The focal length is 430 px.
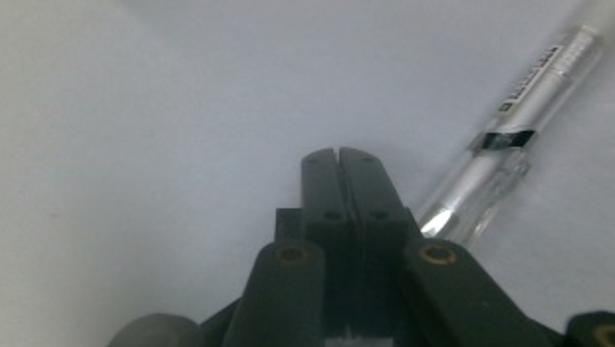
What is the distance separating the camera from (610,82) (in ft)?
0.367

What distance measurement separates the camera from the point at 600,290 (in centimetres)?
9.9

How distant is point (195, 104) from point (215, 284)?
53mm

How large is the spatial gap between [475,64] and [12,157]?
0.141 m

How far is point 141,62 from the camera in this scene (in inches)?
5.33

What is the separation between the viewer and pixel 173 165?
123mm

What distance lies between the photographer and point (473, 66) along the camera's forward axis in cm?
11.8

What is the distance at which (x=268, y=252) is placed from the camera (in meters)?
0.072

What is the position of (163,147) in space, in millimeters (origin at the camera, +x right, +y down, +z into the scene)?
(-42, -8, 125)

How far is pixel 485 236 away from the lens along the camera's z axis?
0.347 ft

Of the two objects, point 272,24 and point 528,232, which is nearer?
point 528,232

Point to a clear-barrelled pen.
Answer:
[546, 100]

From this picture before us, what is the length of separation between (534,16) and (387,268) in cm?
9.0

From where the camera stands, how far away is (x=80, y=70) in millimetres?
138

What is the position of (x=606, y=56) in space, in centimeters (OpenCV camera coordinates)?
(7.9, -3.1, 11.4)

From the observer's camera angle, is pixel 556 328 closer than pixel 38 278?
Yes

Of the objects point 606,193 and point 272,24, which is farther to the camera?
point 272,24

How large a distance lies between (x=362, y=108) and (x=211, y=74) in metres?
0.047
